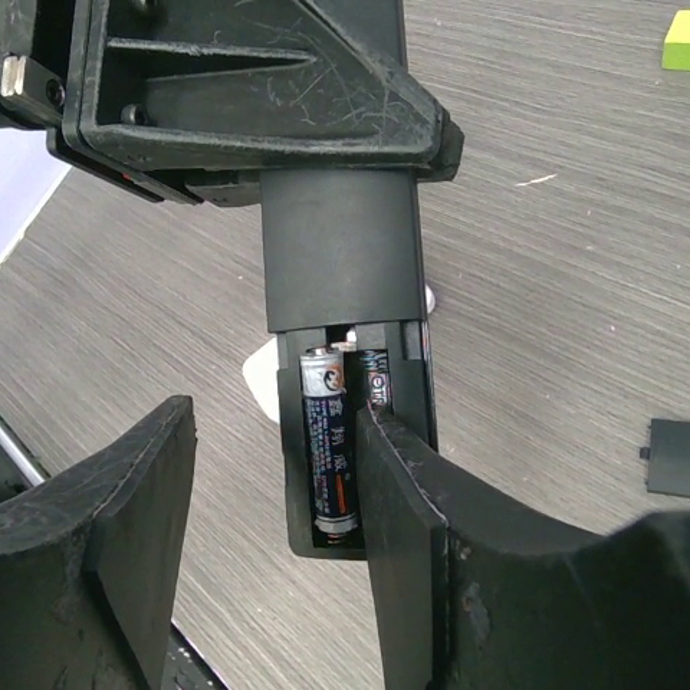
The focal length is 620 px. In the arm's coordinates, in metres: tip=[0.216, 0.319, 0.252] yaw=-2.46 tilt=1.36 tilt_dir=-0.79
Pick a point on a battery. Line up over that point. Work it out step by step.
Battery: pixel (322, 384)
Going straight down, the gripper lands at: (274, 418)
Error right in the image ≈ 0.015 m
Error up in the image ≈ 0.004 m
Image right, in the arm's axes = (cos(yaw), sin(yaw)) = (cos(-2.46), sin(-2.46)) = (-0.777, -0.630)
Image up, in the arm's axes = (-sin(yaw), cos(yaw)) = (0.630, -0.777)
Move = error right * image right + error up * image up = 0.015 * (-0.777, -0.630) + 0.004 * (0.630, -0.777) = (-0.009, -0.013) m
Goal = tip + move = (0.216, 0.319) + (-0.009, -0.013) = (0.207, 0.306) m
Distance to move = sqrt((-0.009)^2 + (-0.013)^2) = 0.016 m
Lined up already (within 0.02 m)? 0.016 < 0.02, so yes
